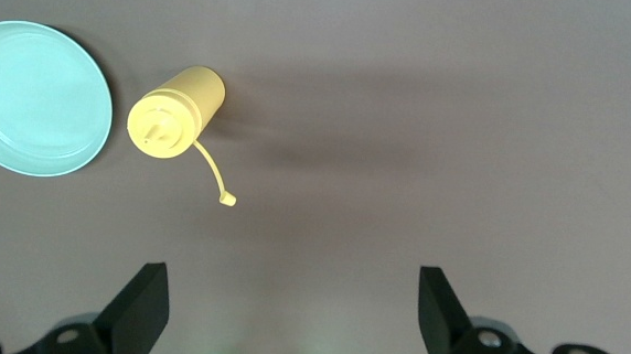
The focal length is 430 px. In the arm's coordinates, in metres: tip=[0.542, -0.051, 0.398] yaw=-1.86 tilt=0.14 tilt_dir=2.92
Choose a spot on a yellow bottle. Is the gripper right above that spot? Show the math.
Yellow bottle: at (167, 120)
Where the gripper would land: (311, 89)
Gap right in the image ≈ -0.126 m
Gap up in the image ≈ 0.005 m, ignoring height (the point only appears below the landing spot because of the viewpoint)
Image right, in the arm's axes = (cos(yaw), sin(yaw)) = (cos(-1.86), sin(-1.86)) = (-0.285, -0.958)
Image up, in the arm's axes = (-sin(yaw), cos(yaw)) = (0.958, -0.285)
Move = gap right * image right + gap up * image up = -0.126 * (-0.285, -0.958) + 0.005 * (0.958, -0.285) = (0.041, 0.119) m
Goal = tip + move = (0.542, -0.051) + (0.041, 0.119) = (0.583, 0.068) m
Length of the move = sqrt(0.041^2 + 0.119^2) = 0.126 m
Lined up (within 0.02 m)? 0.126 >= 0.02, so no
